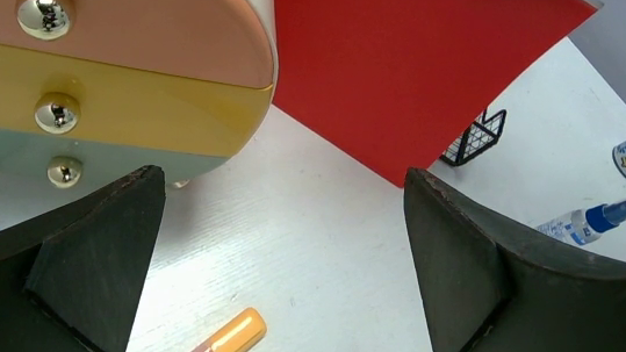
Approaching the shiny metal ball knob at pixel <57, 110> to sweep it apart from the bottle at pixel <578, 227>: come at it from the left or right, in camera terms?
Right.

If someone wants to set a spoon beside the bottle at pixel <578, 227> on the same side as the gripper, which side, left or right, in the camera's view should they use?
Left.

